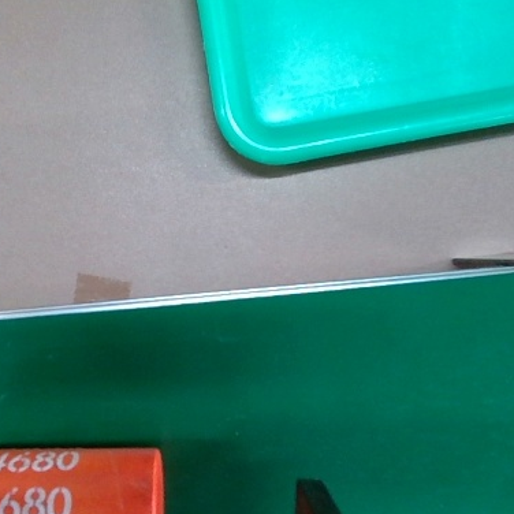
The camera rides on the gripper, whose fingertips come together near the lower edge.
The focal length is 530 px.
1. need the TCP aimed at the orange cylinder at 60,510, camera frame up or down?
A: up B: down
B
2. Camera distance of the orange cylinder at 60,510?
A: 343 millimetres B: 104 millimetres C: 57 millimetres D: 189 millimetres
D
3. how far sideways is the orange cylinder at 60,510 from the tool tip
A: right by 32 millimetres B: left by 32 millimetres
B
